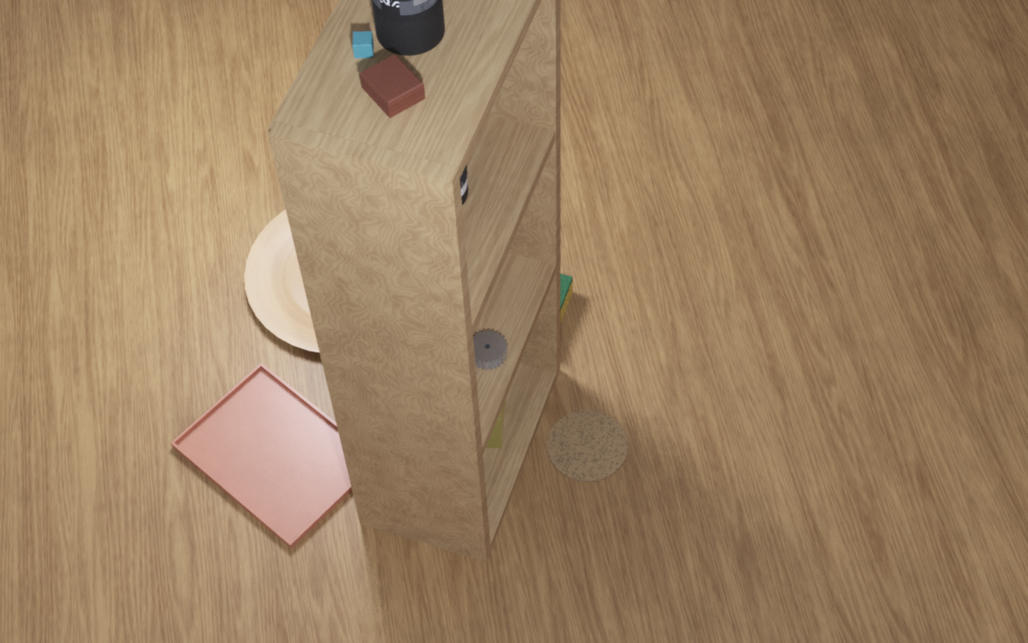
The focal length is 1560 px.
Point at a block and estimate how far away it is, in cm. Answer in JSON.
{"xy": [392, 85], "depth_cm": 129.1}
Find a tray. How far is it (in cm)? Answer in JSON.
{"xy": [271, 454], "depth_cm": 193.8}
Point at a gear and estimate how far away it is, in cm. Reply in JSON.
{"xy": [489, 350], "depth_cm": 170.5}
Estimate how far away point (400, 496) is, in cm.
178.3
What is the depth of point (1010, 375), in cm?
197.9
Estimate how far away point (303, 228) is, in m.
1.390
